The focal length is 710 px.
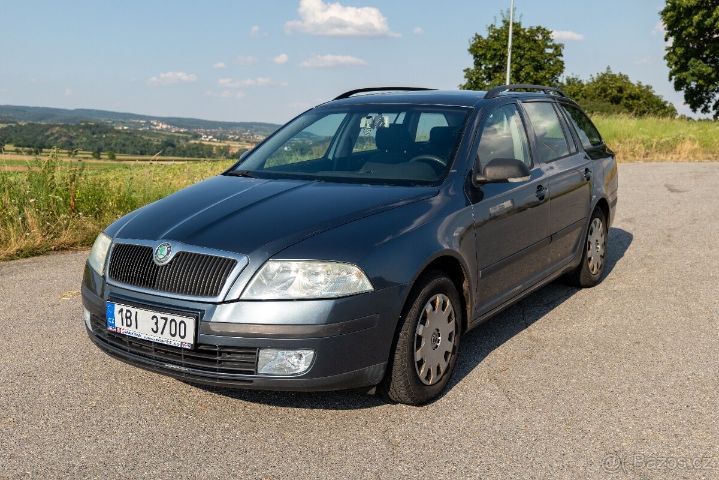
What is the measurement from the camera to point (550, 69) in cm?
5766

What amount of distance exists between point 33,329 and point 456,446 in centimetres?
329

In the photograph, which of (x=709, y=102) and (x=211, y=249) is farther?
(x=709, y=102)

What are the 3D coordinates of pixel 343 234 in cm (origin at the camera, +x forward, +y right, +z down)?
(353, -8, -3)

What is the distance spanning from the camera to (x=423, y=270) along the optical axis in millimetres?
3771

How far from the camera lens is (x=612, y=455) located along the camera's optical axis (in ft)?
10.7

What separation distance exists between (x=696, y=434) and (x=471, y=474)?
1.23 m

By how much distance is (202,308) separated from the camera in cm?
334

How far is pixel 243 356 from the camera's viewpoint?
336cm

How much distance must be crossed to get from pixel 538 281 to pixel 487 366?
107 cm

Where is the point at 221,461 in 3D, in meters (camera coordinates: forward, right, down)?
(3.21, -0.62, 0.99)

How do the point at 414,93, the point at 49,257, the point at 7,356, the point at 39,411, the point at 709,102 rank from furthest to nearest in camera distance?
1. the point at 709,102
2. the point at 49,257
3. the point at 414,93
4. the point at 7,356
5. the point at 39,411

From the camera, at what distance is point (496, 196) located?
4516 mm

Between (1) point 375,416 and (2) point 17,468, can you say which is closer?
(2) point 17,468

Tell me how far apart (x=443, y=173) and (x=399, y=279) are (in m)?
1.03

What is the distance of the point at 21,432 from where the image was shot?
3.48 meters

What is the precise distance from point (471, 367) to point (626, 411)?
993 millimetres

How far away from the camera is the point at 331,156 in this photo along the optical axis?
4.90 m

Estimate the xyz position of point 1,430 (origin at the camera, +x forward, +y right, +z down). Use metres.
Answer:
(3.50, -1.76, 0.93)

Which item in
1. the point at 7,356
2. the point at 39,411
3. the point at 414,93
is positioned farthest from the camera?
the point at 414,93

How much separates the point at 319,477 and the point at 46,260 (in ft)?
17.6

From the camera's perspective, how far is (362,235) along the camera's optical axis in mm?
3537

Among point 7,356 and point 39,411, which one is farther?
point 7,356
